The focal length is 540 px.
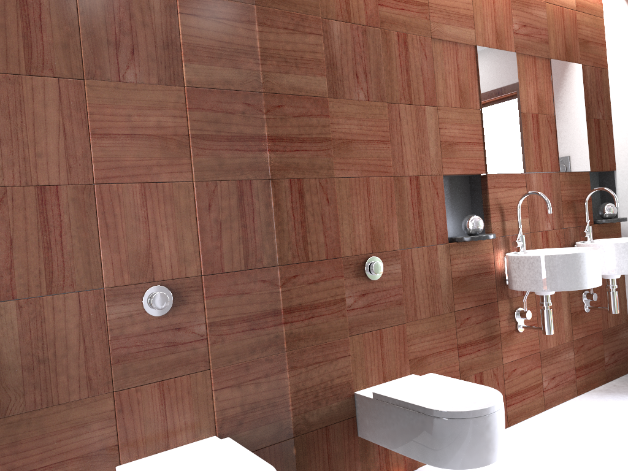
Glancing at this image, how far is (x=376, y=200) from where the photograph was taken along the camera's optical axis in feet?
4.98

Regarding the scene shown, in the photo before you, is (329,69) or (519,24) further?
(329,69)

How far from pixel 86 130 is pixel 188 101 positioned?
345mm

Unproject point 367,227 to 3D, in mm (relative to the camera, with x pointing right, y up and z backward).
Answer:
(154, 22, -1558)

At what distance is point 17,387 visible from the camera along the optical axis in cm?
152

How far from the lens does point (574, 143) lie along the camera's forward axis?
3.40 ft

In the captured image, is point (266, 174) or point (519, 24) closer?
point (519, 24)

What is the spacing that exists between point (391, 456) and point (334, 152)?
91 cm

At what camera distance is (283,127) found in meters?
1.89

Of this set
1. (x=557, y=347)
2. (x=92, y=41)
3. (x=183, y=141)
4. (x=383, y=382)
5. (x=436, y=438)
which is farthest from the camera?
(x=183, y=141)

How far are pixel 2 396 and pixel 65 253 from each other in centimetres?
42

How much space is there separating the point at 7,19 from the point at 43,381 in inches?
40.5

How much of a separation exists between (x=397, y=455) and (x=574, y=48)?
44.3 inches

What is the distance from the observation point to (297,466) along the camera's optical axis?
199 centimetres

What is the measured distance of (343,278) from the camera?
1674mm

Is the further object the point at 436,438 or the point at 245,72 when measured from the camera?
the point at 245,72

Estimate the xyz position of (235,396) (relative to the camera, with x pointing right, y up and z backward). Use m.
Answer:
(-0.27, -0.56, -1.88)

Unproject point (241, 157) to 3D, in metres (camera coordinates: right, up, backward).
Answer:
(-0.26, 0.28, -1.92)

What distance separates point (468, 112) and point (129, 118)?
1053 millimetres

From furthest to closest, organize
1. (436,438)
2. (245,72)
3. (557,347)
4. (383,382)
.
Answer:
1. (245,72)
2. (383,382)
3. (436,438)
4. (557,347)

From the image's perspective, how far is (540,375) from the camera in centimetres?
114

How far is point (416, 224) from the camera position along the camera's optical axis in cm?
140

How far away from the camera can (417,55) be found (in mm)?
1348
